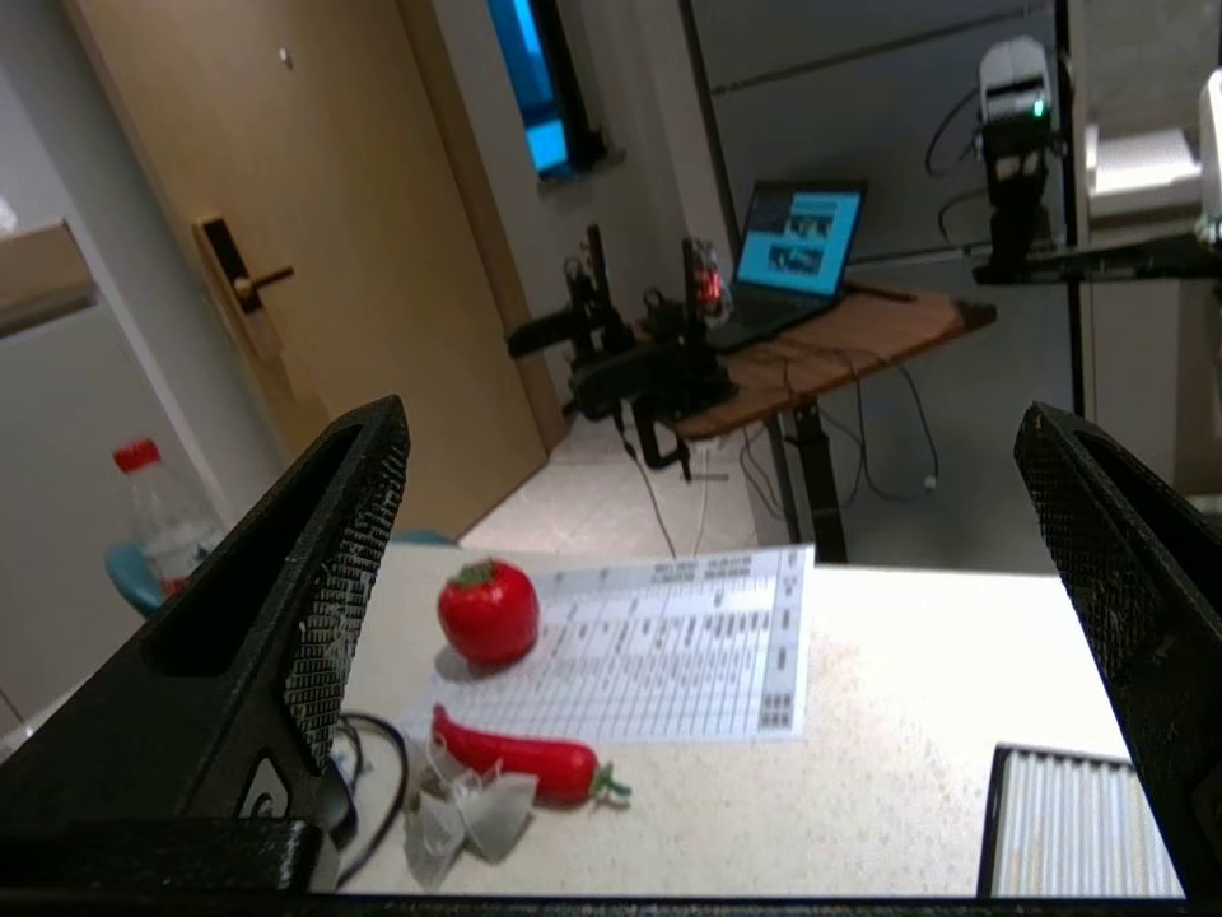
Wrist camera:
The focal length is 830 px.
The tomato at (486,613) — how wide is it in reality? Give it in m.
0.07 m

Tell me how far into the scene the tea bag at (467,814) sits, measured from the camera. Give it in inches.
19 in

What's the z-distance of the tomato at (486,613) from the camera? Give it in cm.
61 cm

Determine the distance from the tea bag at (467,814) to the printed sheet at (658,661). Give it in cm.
17 cm

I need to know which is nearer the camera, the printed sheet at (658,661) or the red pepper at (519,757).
the red pepper

